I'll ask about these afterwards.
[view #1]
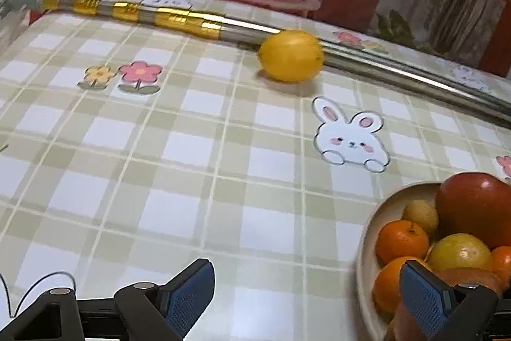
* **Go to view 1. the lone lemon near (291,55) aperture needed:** 0.064 meters
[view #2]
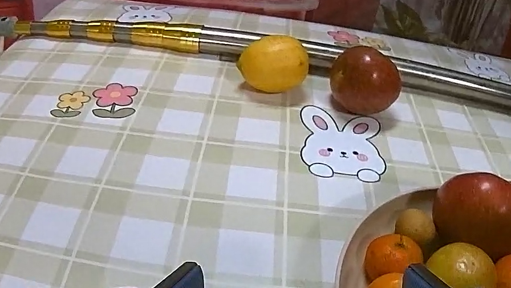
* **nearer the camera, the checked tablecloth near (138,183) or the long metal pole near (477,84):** the checked tablecloth
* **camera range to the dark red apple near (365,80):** 0.363 meters
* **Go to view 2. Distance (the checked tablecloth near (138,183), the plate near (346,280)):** 0.158 meters
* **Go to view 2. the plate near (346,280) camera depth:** 0.229 meters
